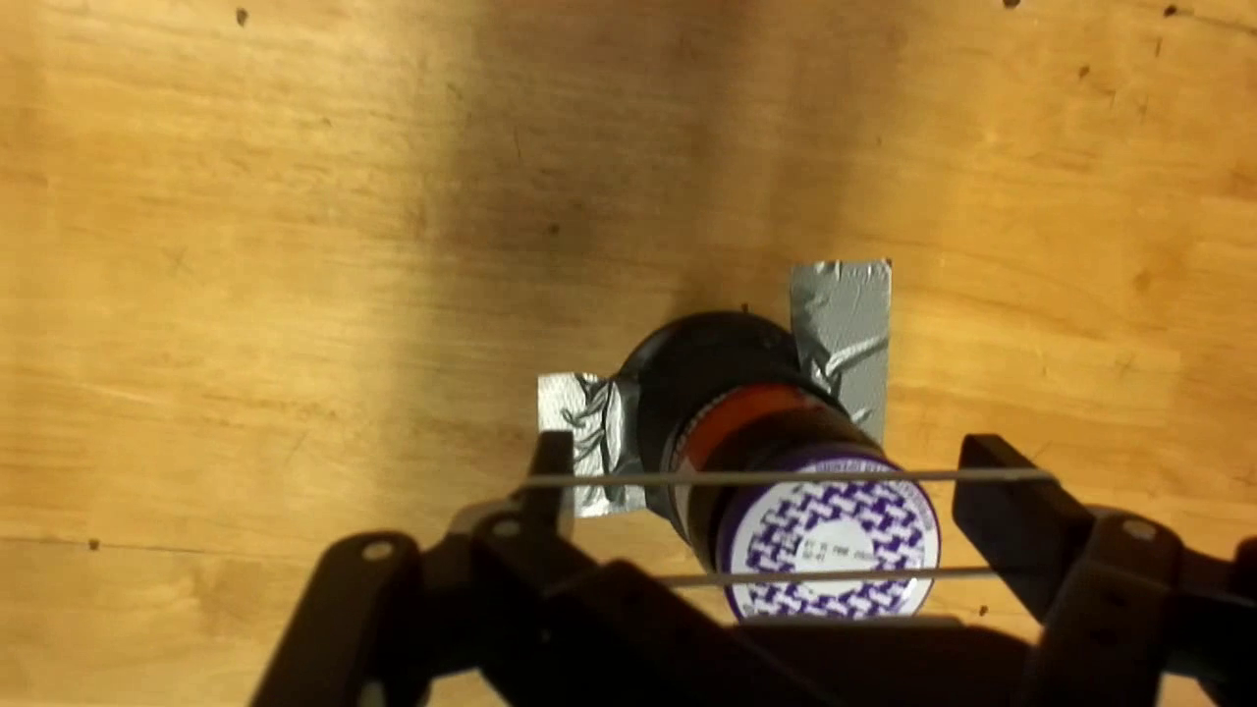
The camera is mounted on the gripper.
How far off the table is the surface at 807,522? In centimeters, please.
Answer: 13.7 centimetres
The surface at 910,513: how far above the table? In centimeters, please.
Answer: 13.8 centimetres
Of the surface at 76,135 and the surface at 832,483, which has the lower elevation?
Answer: The surface at 76,135
